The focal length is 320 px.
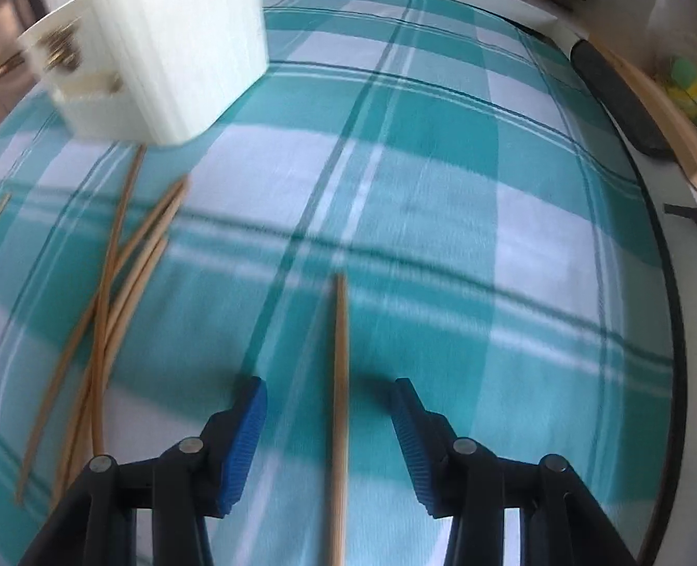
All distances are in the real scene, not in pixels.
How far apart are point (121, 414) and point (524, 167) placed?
27.3 centimetres

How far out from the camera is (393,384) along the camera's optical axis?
0.116 m

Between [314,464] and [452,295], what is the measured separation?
95 mm

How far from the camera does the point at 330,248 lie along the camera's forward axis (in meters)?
0.149

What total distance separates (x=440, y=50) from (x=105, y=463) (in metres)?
0.385

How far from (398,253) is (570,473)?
4.61 inches

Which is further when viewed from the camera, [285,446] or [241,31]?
[241,31]

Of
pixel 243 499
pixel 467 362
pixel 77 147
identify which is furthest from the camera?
pixel 77 147

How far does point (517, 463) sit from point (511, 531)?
7.3 cm

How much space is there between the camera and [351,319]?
0.135 meters

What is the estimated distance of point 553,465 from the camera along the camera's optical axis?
0.206ft

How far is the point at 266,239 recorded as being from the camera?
0.489 feet

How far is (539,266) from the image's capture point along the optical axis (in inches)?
6.04

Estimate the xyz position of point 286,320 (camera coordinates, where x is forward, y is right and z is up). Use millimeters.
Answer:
(133, -26, -16)

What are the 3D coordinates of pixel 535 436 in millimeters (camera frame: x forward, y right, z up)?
(117, 88, -69)

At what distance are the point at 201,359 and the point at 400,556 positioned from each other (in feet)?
0.395

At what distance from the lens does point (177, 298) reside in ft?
0.439

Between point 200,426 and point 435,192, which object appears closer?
point 200,426

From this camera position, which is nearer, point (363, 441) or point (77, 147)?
point (363, 441)

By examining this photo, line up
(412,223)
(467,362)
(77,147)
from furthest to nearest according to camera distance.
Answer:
(77,147) > (412,223) > (467,362)

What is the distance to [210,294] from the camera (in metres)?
0.136

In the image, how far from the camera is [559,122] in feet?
0.729

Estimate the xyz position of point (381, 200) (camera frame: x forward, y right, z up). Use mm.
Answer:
(163, 18, 43)
